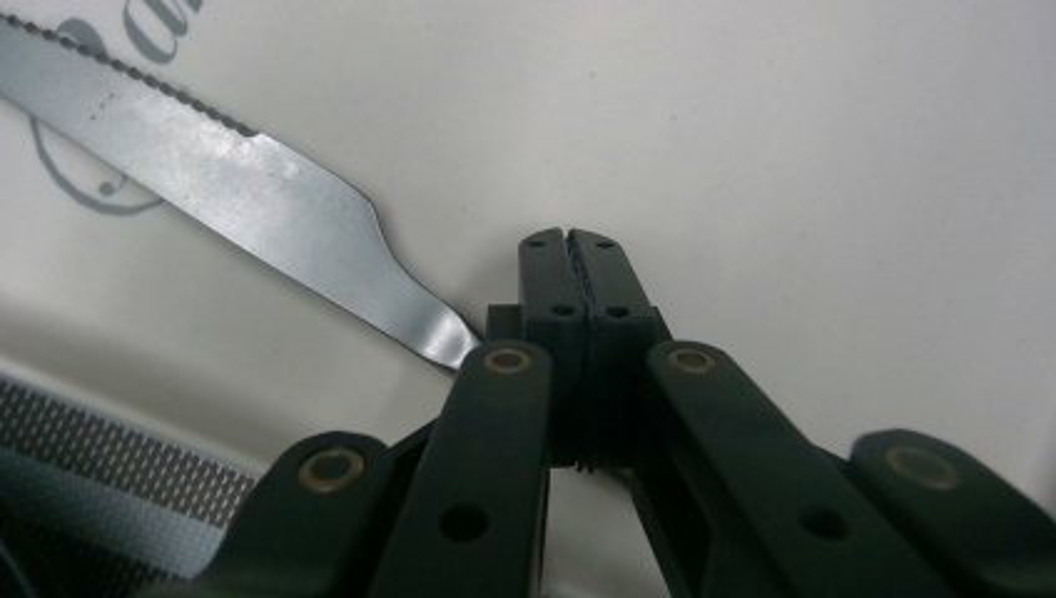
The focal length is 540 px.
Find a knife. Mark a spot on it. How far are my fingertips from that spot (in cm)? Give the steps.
Where the fingertips would meet: pixel (552, 275), depth ~ 10.8 cm
Knife: pixel (267, 188), depth ~ 10.5 cm
Forward = object depth - fingertip depth = 10.5 - 10.8 = -0.3 cm
Right of the fingertips ~ -5.5 cm
Down from the fingertips ~ -1.7 cm
Distance = sqrt(forward**2 + right**2 + down**2) = sqrt((-0.3)**2 + (-5.5)**2 + (-1.7)**2) = 5.8 cm
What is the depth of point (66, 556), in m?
0.10
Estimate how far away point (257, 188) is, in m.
0.10
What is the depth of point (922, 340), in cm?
12.0
